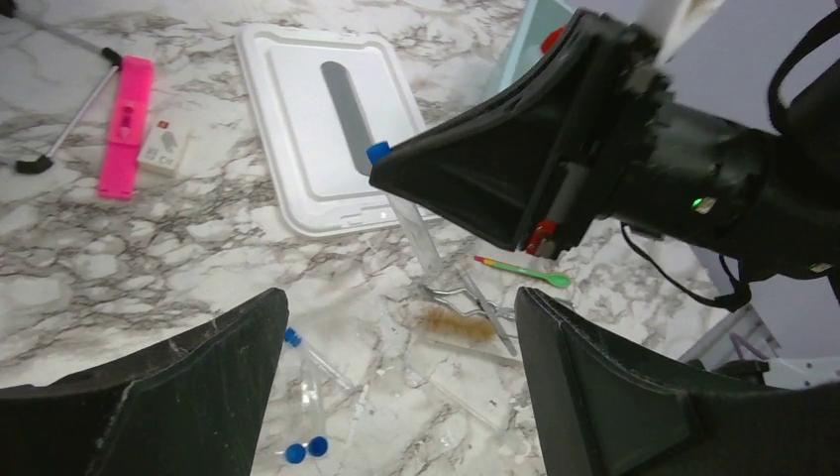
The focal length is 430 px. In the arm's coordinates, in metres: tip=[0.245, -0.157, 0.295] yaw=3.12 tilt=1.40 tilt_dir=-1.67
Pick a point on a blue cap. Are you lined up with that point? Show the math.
Blue cap: pixel (380, 149)
Going straight down, the gripper lands at: (279, 408)
Gap right in the picture: about -0.003 m
Gap up in the picture: about 0.088 m
Picture right, in the arm's axes = (cos(yaw), sin(yaw)) = (cos(3.12), sin(3.12)) = (-1.000, 0.022)
Picture up, in the arm's axes = (-sin(yaw), cos(yaw)) = (-0.022, -1.000)
Move = gap right * picture right + gap up * picture up = -0.003 * (-1.000, 0.022) + 0.088 * (-0.022, -1.000) = (0.001, -0.088) m
Target = tip + move = (0.245, -0.157) + (0.001, -0.088) = (0.246, -0.245) m
Length of the move = sqrt(0.001^2 + (-0.088)^2) = 0.088 m
Lined up (within 0.02 m)? 0.088 >= 0.02, so no
